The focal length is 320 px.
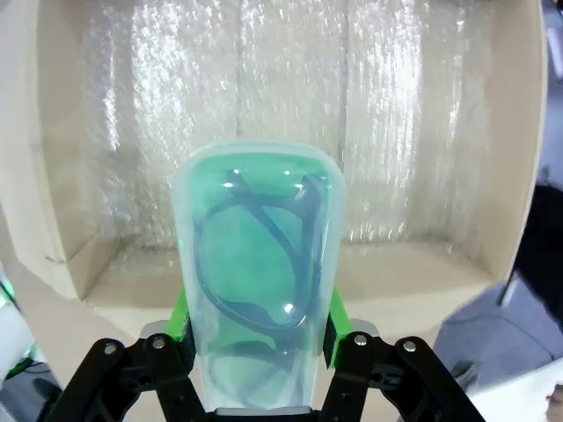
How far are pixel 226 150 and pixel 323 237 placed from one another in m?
0.044

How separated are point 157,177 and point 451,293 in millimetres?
276

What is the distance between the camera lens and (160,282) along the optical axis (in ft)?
0.822

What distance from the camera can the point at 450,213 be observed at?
287 millimetres

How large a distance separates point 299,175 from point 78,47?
0.221 meters

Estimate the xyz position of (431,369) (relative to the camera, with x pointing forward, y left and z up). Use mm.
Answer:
(84, -47, -48)

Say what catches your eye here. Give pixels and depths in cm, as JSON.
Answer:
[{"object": "mint-green translucent case", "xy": [259, 255], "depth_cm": 10.9}]

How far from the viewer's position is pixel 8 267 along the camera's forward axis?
308mm

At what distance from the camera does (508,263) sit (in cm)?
22.9

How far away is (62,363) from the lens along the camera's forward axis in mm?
378

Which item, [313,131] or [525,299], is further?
[525,299]

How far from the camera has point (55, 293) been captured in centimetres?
32.6

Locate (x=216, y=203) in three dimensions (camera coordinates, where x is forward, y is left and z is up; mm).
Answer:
(104, 21, 5)

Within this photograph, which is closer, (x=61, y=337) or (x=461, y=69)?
(x=461, y=69)

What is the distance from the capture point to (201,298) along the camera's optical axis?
11.4cm

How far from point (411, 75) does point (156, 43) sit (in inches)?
8.78

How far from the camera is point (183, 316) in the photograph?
0.385 ft

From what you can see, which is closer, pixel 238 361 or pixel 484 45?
pixel 238 361
